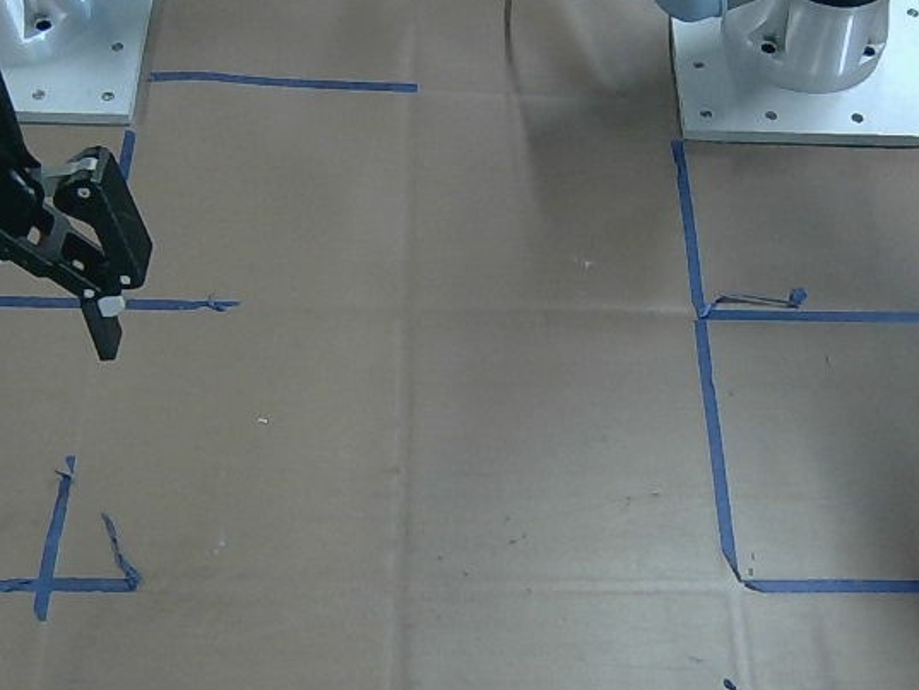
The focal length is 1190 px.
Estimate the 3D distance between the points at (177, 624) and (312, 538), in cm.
11.1
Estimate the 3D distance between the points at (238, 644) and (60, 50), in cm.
58.1
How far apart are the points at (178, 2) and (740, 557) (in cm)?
74.0
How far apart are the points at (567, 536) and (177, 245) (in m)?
0.408
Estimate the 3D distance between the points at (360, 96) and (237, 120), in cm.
11.3
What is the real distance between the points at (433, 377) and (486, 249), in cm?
13.4
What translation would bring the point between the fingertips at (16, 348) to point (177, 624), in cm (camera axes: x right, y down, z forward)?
1.1, 18.0, 25.2
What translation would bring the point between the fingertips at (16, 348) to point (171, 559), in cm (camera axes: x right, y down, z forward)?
0.0, 13.8, 27.8
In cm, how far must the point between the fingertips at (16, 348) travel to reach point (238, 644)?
32.0
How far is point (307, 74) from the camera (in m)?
1.096
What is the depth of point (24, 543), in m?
0.857
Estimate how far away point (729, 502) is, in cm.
89.9
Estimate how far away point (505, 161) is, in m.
1.053
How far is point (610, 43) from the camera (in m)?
1.127
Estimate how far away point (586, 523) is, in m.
0.886
